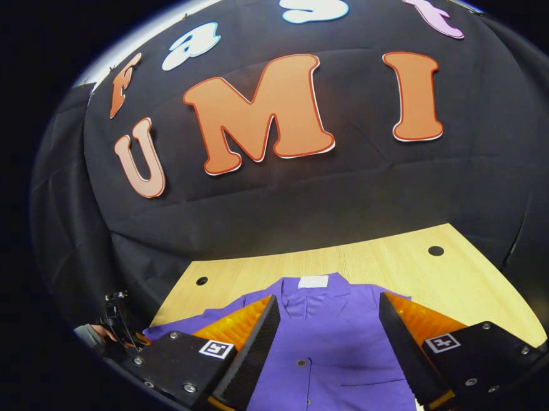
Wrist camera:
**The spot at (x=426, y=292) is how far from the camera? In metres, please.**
0.35 metres or so.

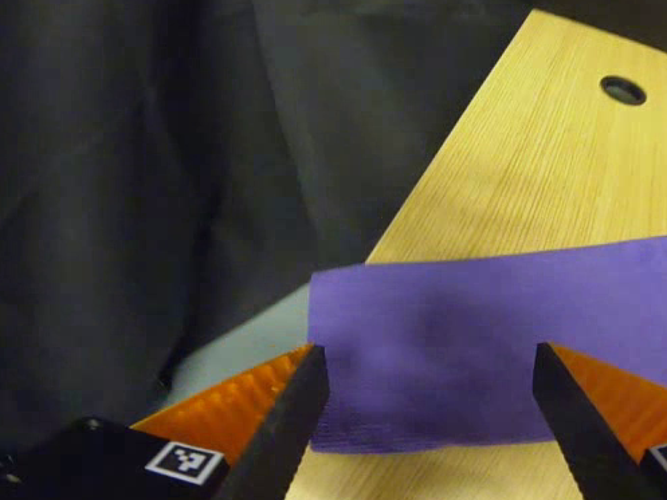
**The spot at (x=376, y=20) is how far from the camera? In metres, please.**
0.56 metres or so.

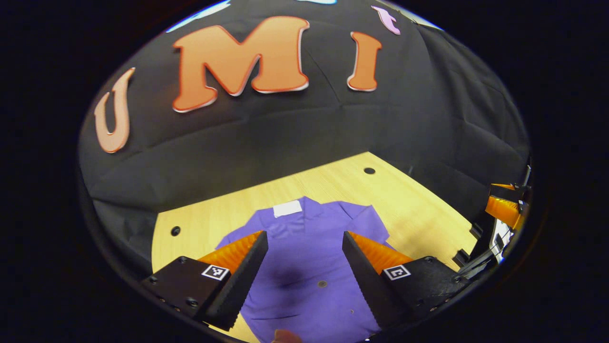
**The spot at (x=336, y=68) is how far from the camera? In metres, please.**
0.38 metres or so.

